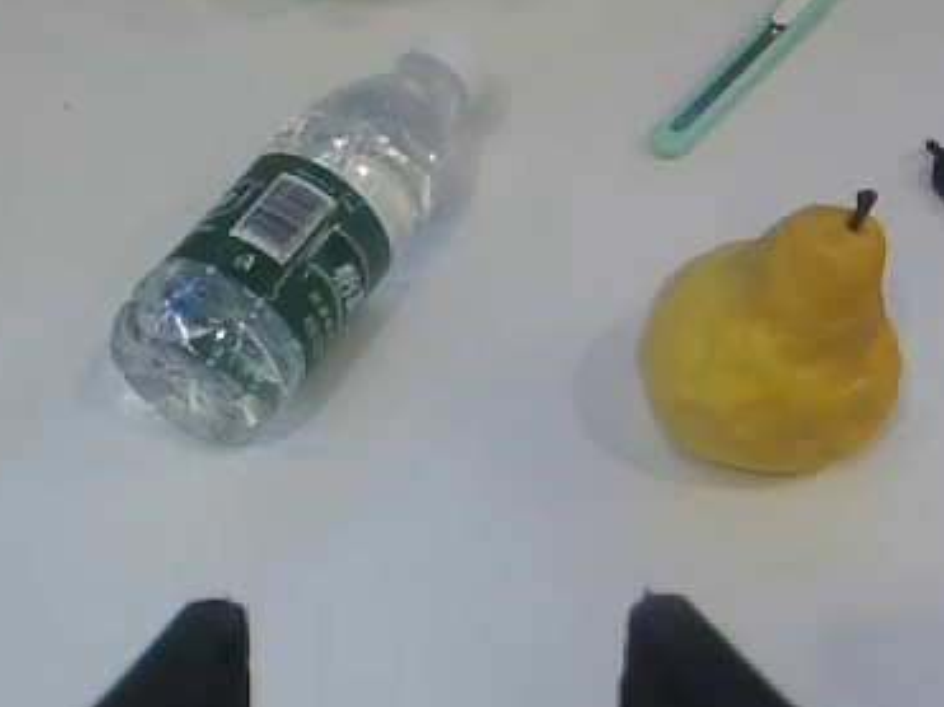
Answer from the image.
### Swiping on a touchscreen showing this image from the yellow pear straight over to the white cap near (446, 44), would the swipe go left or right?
left

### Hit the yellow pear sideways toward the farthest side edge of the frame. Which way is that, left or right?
left

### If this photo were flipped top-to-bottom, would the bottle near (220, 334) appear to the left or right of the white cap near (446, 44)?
left

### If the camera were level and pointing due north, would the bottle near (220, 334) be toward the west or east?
west

